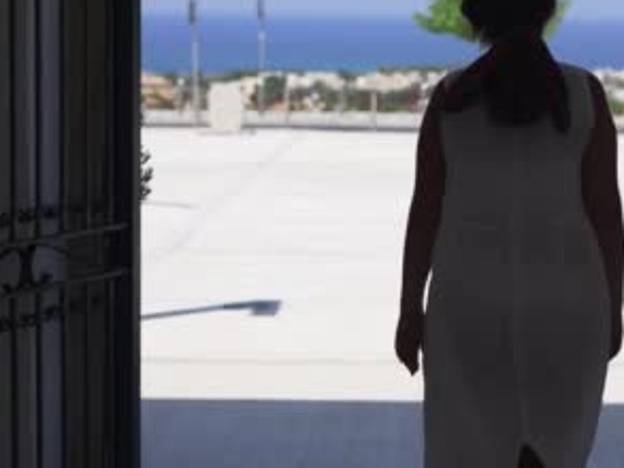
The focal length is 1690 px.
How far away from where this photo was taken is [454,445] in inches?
157

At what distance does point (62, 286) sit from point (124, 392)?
64 centimetres

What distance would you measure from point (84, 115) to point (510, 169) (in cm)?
208

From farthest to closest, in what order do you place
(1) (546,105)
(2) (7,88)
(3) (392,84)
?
(3) (392,84) → (2) (7,88) → (1) (546,105)

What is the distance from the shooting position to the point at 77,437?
18.7 feet

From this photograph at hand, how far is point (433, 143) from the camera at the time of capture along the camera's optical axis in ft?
12.9

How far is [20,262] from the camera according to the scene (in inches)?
205

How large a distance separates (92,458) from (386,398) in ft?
10.0

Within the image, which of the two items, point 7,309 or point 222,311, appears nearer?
point 7,309

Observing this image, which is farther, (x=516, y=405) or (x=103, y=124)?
(x=103, y=124)

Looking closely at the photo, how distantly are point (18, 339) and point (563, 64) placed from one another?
6.83 ft

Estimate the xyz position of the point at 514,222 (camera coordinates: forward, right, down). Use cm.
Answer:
(384, 46, -3)

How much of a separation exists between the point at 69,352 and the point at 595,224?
224cm

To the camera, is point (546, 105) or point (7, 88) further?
point (7, 88)

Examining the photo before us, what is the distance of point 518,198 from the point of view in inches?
151

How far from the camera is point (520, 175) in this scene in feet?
12.6

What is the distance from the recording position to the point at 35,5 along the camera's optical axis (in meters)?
5.20

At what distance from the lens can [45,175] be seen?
546cm

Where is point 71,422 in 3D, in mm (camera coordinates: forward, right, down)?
(5671, -791, 622)

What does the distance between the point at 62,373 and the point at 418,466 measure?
2051mm

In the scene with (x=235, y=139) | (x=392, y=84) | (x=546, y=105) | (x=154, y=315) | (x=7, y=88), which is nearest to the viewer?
(x=546, y=105)

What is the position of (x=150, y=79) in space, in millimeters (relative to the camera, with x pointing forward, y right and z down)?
(44400, -4202, -4024)

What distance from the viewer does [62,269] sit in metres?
5.64
